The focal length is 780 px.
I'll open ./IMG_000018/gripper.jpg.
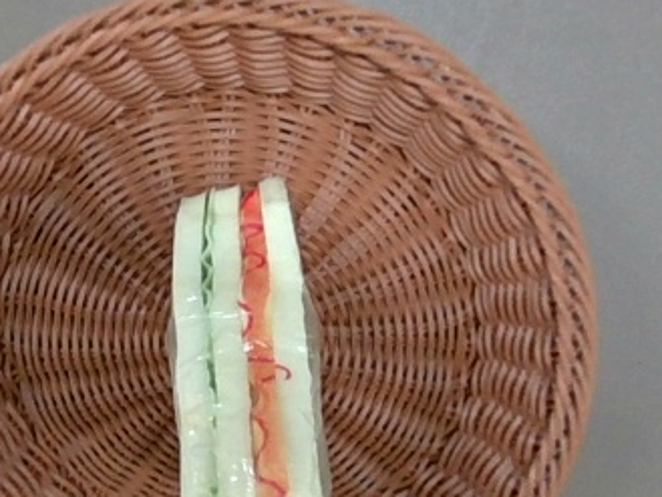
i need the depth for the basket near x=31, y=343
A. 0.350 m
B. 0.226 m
A.
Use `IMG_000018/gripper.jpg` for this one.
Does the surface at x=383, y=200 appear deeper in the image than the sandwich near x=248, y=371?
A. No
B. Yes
B.
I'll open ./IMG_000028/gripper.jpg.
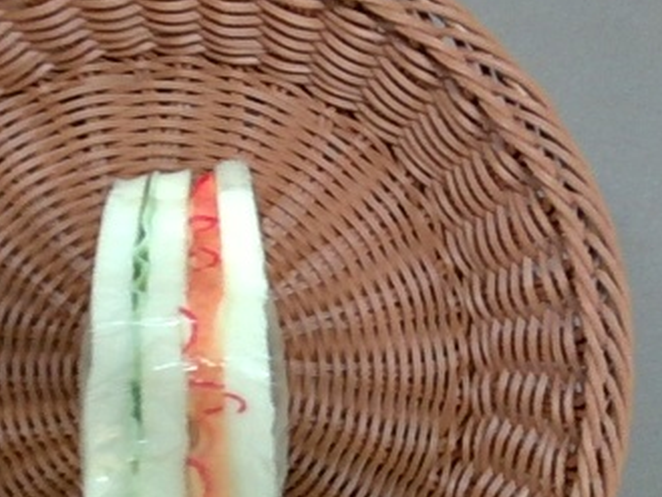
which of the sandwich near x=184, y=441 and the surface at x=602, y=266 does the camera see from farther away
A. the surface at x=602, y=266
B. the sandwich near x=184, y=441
A.
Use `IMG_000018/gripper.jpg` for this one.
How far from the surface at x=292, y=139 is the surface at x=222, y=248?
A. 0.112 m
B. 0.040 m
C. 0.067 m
C.
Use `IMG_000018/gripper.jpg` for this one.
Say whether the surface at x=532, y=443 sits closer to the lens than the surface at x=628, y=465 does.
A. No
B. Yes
B.
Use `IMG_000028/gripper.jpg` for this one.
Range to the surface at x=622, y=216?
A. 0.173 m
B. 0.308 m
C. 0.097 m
B.
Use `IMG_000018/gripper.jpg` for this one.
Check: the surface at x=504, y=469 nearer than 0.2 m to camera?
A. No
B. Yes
A.
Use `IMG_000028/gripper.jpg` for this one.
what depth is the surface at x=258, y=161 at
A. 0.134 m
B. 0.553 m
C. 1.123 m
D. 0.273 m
D.
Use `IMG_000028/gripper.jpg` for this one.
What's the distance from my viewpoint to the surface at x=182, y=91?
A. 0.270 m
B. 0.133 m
A.
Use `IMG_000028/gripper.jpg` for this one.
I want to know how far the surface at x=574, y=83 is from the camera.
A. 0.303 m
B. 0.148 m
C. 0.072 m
A.
